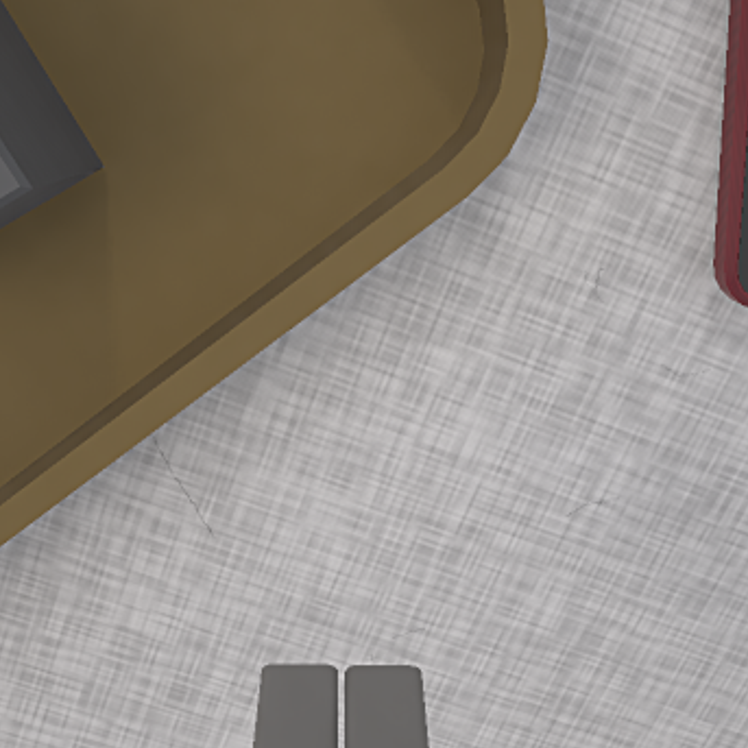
Query: aim check on the tray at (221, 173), tolerance 0.8 inches
A) No B) Yes
Result: A) No
Query: Checking alignment with point (175, 685): does the arm go left or right?
A) left B) right
Result: A) left
Query: how much do we shift the wrist sideways to center the fingers on point (5, 650)
A) right: 3 inches B) left: 3 inches
Result: B) left: 3 inches
Query: Forward gap along the gripper's axis between gripper tips and the tray?
A) 4 inches B) 6 inches
Result: A) 4 inches
